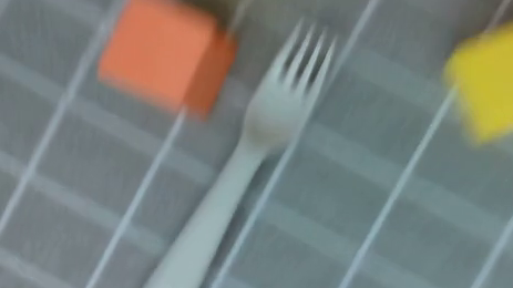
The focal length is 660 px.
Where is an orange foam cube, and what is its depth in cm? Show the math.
Position in the image: (168, 54)
Opposite edges: (114, 28), (224, 78)
Apparent span = √((224 − 114)² + (78 − 28)²) = 121 px
True span ≈ 4.7 cm
Depth = focal length × true span ÷ apparent span = 660 × 4.7 ÷ 121 = 25.6 cm
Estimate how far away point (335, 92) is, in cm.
29.1
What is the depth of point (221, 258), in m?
0.294
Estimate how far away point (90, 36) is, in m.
0.300
